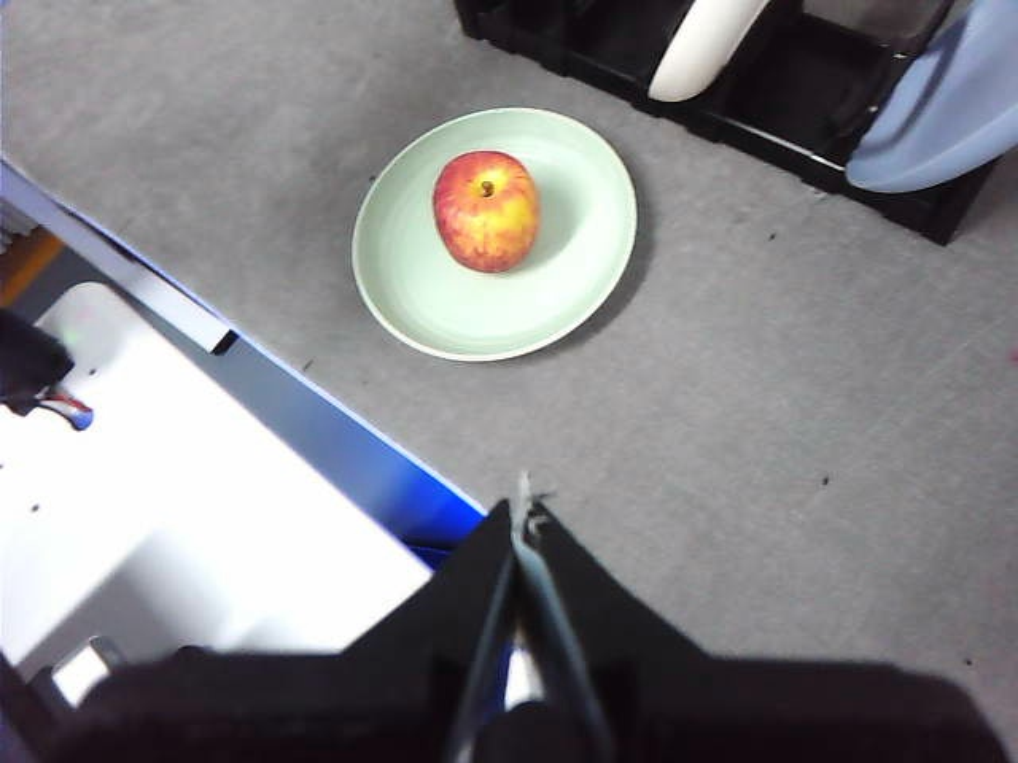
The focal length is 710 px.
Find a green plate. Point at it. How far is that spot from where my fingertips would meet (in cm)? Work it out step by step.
Where the fingertips would meet: at (521, 517), depth ≈ 13.4 cm
Green plate: at (454, 310), depth ≈ 49.5 cm
Ahead = object depth − fingertip depth = 49.5 − 13.4 = 36.1 cm
Right of the fingertips ≈ -4.7 cm
Down from the fingertips ≈ -7.3 cm
Straight-line distance = √(ahead² + right² + down²) = √(36.1² + (-4.7)² + (-7.3)²) = 37.1 cm
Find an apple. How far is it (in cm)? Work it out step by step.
Pixel: (485, 202)
Edge pixels: (486, 151), (486, 272)
Size in pixels = 272 − 151 = 121 px
Physical size ≈ 7.7 cm
Distance from the camera = focal length × physical size / size in pixels = 710 × 7.7 / 121 = 45.2 cm
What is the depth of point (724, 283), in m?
0.471
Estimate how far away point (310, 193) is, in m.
0.563
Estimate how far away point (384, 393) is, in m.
0.490
